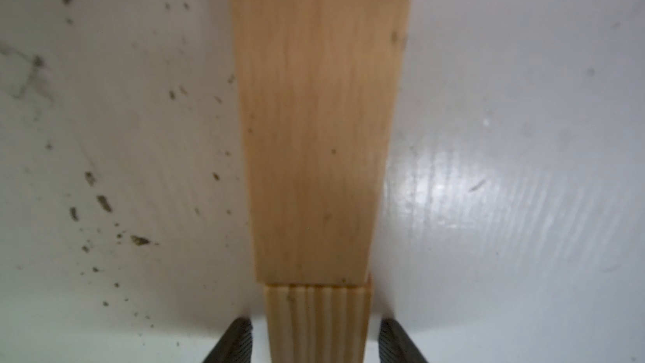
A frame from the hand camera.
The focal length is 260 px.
Reaching the wood block at 318,36 means the fingers travel 0 cm to the right, 9 cm up and 1 cm back.
